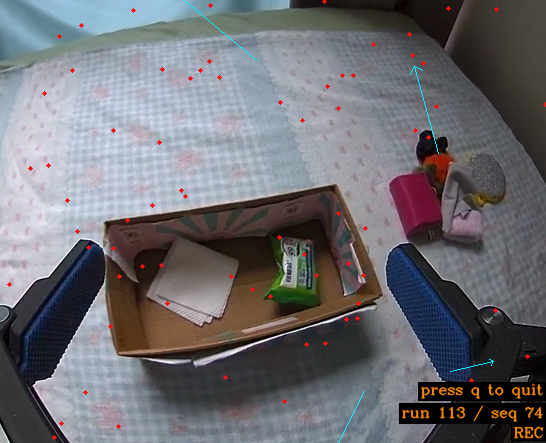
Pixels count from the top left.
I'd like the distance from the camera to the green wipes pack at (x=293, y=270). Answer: 446 millimeters
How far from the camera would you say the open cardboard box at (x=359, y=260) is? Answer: 417 millimeters
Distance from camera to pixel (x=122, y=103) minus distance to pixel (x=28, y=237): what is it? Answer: 133 millimeters
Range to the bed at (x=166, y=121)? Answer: 579 millimeters
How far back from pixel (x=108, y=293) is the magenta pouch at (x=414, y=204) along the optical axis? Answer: 161 millimeters
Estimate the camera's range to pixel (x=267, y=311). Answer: 464 millimeters
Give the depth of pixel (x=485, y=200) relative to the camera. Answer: 560 millimeters
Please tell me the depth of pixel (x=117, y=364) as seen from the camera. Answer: 402 millimeters
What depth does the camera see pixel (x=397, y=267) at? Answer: 109 millimeters
